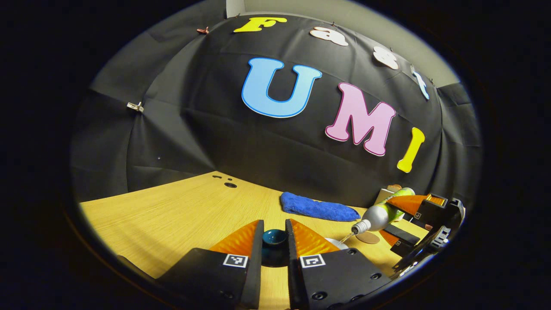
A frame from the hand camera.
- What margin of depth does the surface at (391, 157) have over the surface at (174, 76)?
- 4.9 inches.
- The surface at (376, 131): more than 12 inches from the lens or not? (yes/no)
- Yes.
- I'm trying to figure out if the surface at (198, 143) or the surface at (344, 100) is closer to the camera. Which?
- The surface at (344, 100).
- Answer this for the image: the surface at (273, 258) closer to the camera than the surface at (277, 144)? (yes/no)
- Yes.
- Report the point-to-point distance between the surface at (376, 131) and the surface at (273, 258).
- 27.2 inches.
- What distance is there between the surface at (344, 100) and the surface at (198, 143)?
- 28.1 inches.
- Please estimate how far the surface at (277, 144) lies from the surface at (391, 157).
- 23.6 inches.
